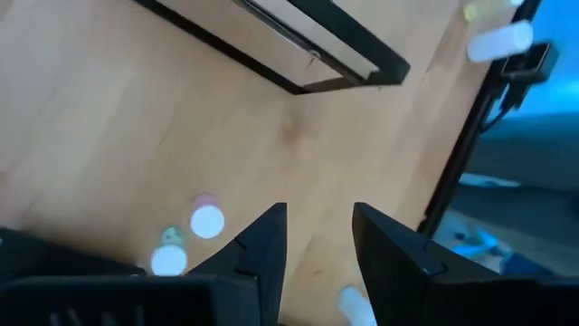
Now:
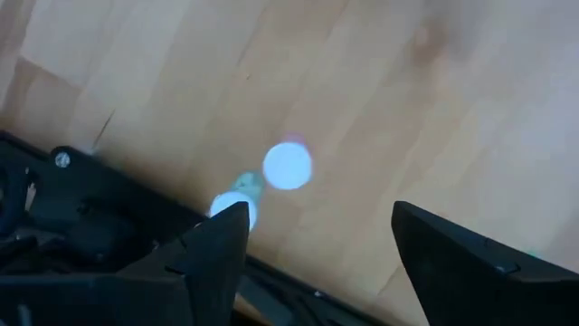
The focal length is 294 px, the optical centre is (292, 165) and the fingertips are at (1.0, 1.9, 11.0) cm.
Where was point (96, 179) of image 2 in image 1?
[28, 253]
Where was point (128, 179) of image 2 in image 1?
[60, 247]
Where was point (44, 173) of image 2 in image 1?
out of view
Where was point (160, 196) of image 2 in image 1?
[99, 257]
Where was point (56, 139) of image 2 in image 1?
out of view
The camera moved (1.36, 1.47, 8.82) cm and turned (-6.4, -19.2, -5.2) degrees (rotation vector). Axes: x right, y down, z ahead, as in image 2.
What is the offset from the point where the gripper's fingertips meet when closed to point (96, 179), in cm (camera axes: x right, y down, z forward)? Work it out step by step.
Match in image 1: (28, 253)
Lens distortion: small
Corrected for the turn = (28, 253) rotated by (6.4, 19.2, 5.2) degrees = (168, 190)
Shift in x = 168 - 96 = 72 px
Pixels from centre = 168 - 292 = -124 px
Depth = (focal length * move right - pixels from centre * move ahead) / shift = (294 * 1.36 - (-124) * 8.82) / 72 = (399.84 - (-1093.68)) / 72 = 1493.52 / 72 = 20.7 cm
Right of the camera ~ -14.0 cm
Down from the camera ~ 1.0 cm
From the fingertips = (right, down, depth) - fingertips = (-14.0, 1.0, 20.7) - (1.0, 1.9, 11.0) = (-15.0, -0.9, 9.7) cm
If I closed now, would that point be between the fingertips? no
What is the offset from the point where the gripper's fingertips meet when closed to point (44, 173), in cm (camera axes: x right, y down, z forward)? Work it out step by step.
Match in image 1: out of view, so can't triangulate
Depth by eye ~ 20.4 cm
Right of the camera ~ -17.5 cm
Down from the camera ~ 0.5 cm
From the fingertips = (right, down, depth) - fingertips = (-17.5, 0.5, 20.4) - (1.0, 1.9, 11.0) = (-18.5, -1.4, 9.4) cm
If I closed now, would that point be between the fingertips? no
